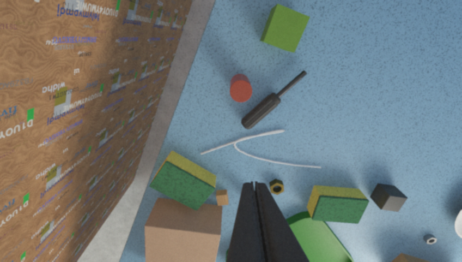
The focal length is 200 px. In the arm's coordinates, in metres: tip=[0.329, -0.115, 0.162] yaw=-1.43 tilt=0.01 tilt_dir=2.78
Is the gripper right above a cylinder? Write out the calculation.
Cylinder: pixel (240, 88)
Spot straight below the gripper: (240, 89)
Gap right in the picture ≈ 0.000 m
Gap up in the picture ≈ 0.002 m
Picture right, in the arm's axes = (cos(yaw), sin(yaw)) = (cos(-1.43), sin(-1.43)) = (0.140, -0.990)
Picture up, in the arm's axes = (-sin(yaw), cos(yaw)) = (0.990, 0.140)
Move = gap right × picture right + gap up × picture up = 0.000 × (0.140, -0.990) + 0.002 × (0.990, 0.140) = (0.002, 0.000) m
Target = tip + move = (0.329, -0.115) + (0.002, 0.000) = (0.331, -0.115) m
Length of the move = √(0.002² + 0.000²) = 0.002 m
Lined up (within 0.02 m)? 0.002 < 0.02, so yes
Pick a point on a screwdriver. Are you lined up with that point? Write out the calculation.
Screwdriver: pixel (268, 104)
Spot straight below the gripper: (240, 89)
Gap right in the picture ≈ 0.044 m
Gap up in the picture ≈ -0.030 m
Picture right, in the arm's axes = (cos(yaw), sin(yaw)) = (cos(-1.43), sin(-1.43)) = (0.140, -0.990)
Picture up, in the arm's axes = (-sin(yaw), cos(yaw)) = (0.990, 0.140)
Move = gap right × picture right + gap up × picture up = 0.044 × (0.140, -0.990) + (-0.030) × (0.990, 0.140) = (-0.024, -0.048) m
Target = tip + move = (0.329, -0.115) + (-0.024, -0.048) = (0.305, -0.163) m
Length of the move = √((-0.024)² + (-0.048)²) = 0.054 m
Lined up (within 0.02 m)? 0.054 ≥ 0.02, so no
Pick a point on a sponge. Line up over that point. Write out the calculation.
Sponge: pixel (184, 181)
Spot straight below the gripper: (240, 89)
Gap right in the picture ≈ -0.093 m
Gap up in the picture ≈ -0.163 m
Picture right, in the arm's axes = (cos(yaw), sin(yaw)) = (cos(-1.43), sin(-1.43)) = (0.140, -0.990)
Picture up, in the arm's axes = (-sin(yaw), cos(yaw)) = (0.990, 0.140)
Move = gap right × picture right + gap up × picture up = -0.093 × (0.140, -0.990) + (-0.163) × (0.990, 0.140) = (-0.174, 0.069) m
Target = tip + move = (0.329, -0.115) + (-0.174, 0.069) = (0.155, -0.046) m
Length of the move = √((-0.174)² + 0.069²) = 0.187 m
Lined up before moving (within 0.02 m)? 0.187 ≥ 0.02, so no
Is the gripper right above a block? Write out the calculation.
Block: pixel (284, 28)
Spot straight below the gripper: (240, 89)
Gap right in the picture ≈ 0.053 m
Gap up in the picture ≈ 0.073 m
Picture right, in the arm's axes = (cos(yaw), sin(yaw)) = (cos(-1.43), sin(-1.43)) = (0.140, -0.990)
Picture up, in the arm's axes = (-sin(yaw), cos(yaw)) = (0.990, 0.140)
Move = gap right × picture right + gap up × picture up = 0.053 × (0.140, -0.990) + 0.073 × (0.990, 0.140) = (0.080, -0.042) m
Target = tip + move = (0.329, -0.115) + (0.080, -0.042) = (0.409, -0.157) m
Length of the move = √(0.080² + (-0.042)²) = 0.090 m
Lined up (within 0.02 m)? 0.090 ≥ 0.02, so no
